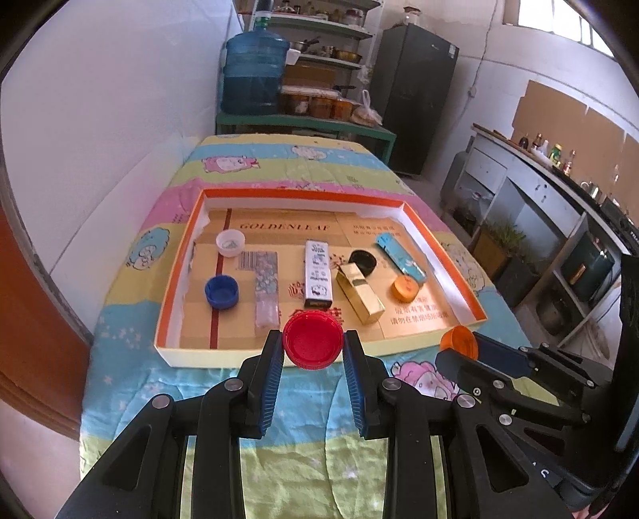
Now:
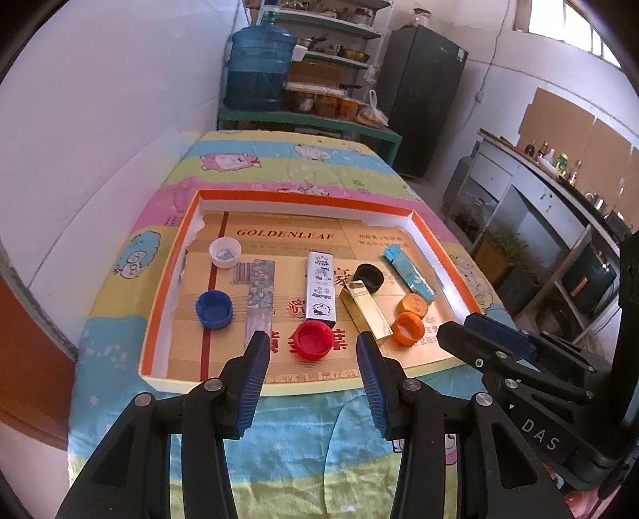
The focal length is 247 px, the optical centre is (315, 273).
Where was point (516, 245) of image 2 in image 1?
[513, 237]
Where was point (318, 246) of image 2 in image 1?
[315, 236]
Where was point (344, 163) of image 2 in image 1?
[338, 161]
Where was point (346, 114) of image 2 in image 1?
[341, 115]
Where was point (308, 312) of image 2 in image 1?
[307, 293]
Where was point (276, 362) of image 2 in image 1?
hidden
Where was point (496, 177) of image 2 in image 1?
[491, 170]
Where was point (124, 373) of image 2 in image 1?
[138, 352]
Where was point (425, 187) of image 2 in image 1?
[422, 183]
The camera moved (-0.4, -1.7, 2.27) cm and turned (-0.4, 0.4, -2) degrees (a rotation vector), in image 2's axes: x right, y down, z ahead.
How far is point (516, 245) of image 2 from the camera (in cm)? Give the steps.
Same point in image 1: (513, 237)
Lens distortion: too large to triangulate
Depth ≈ 109.6 cm
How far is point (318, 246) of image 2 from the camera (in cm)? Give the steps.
Same point in image 1: (315, 236)
Lens distortion: small
Corrected for the turn = (315, 236) rotated by (0.4, -0.4, 2) degrees = (315, 234)
Parallax in y = 234 - 246 = -12 px
Pixels from centre = 234 - 273 = -39 px
Depth = (focal length · move down - pixels from centre · move ahead) / parallax = (247 · (-1.7) - (-39) · 2.27) / (-12) = (-419.9 - (-88.53)) / (-12) = -331.37 / (-12) = 27.6 cm
